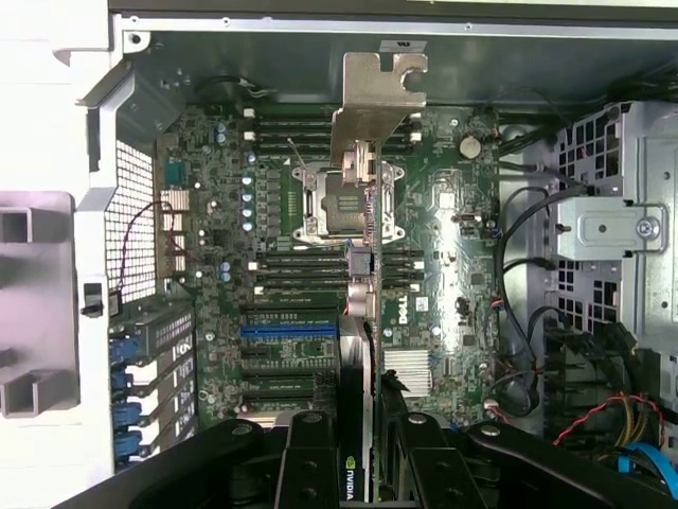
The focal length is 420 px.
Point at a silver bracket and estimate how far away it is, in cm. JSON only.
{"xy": [601, 228], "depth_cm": 31.6}
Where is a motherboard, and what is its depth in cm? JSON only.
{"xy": [262, 222], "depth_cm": 38.2}
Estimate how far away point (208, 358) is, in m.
0.386
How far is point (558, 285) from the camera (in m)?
0.404
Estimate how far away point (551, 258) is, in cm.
40.8
